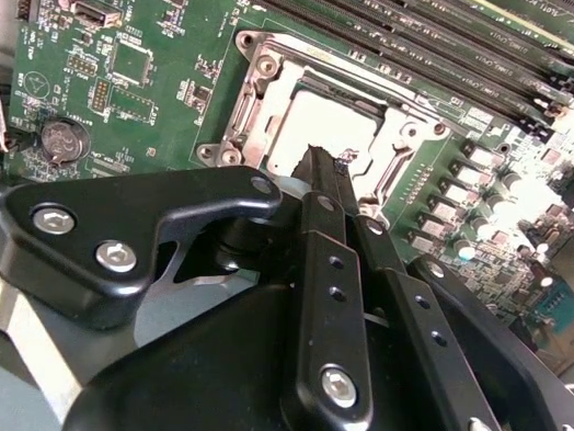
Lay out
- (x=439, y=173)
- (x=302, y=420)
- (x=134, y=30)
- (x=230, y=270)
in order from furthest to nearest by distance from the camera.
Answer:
(x=439, y=173), (x=134, y=30), (x=230, y=270), (x=302, y=420)

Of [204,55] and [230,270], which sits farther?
[204,55]

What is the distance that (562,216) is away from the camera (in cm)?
21.3

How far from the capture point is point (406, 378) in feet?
0.263

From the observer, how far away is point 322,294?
82 mm

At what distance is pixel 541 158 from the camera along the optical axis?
0.198 m

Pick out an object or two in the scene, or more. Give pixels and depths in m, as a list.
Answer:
- silvery cpu cover (270,105): 0.189 m

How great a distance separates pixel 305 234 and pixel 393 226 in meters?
0.129

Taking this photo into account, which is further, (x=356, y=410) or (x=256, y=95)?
(x=256, y=95)

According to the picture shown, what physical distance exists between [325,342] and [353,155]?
13.7 cm

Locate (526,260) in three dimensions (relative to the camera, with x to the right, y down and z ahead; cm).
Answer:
(12.5, 2.4, 22.6)

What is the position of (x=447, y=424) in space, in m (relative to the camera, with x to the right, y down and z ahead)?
(0.025, 0.032, 0.067)

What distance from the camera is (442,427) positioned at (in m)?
0.068

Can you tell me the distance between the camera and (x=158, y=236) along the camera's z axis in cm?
8.3

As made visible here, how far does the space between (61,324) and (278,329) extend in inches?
1.42

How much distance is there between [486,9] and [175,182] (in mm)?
146

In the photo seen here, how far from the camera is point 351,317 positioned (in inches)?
3.13

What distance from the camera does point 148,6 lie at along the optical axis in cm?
18.0
